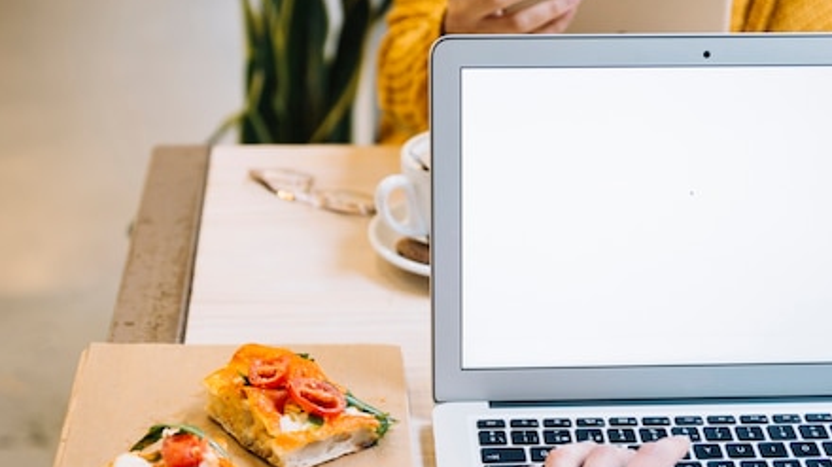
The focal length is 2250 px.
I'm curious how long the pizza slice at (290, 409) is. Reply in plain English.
Estimated 0.10 metres.

